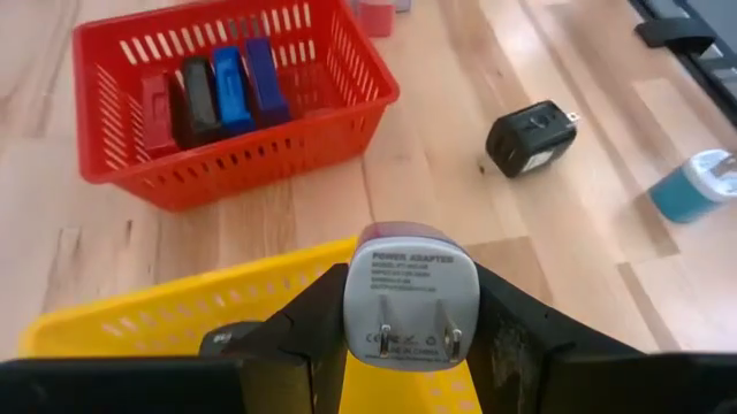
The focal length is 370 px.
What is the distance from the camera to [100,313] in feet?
0.438

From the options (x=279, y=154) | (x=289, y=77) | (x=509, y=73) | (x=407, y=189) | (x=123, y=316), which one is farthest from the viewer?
(x=509, y=73)

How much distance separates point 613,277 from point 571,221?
0.039 m

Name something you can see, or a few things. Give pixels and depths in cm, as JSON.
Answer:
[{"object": "power adapter", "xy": [410, 296], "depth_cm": 8.2}]

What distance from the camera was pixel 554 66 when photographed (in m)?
0.293

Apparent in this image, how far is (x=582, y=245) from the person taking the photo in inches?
8.60

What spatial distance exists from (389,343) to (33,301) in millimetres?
206

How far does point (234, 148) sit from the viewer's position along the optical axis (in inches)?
7.00

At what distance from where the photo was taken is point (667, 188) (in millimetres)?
226

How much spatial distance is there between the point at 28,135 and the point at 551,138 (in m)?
0.327

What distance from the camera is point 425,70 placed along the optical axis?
28.3 cm

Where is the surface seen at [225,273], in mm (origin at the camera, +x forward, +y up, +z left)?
(145, -24, 57)

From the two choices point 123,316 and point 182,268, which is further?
point 182,268

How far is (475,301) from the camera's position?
0.274ft

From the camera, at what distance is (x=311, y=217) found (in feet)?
0.719

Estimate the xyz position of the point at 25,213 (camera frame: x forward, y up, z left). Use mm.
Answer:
(212, -2, 198)

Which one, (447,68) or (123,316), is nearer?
(123,316)

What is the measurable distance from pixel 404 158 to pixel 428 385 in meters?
0.135
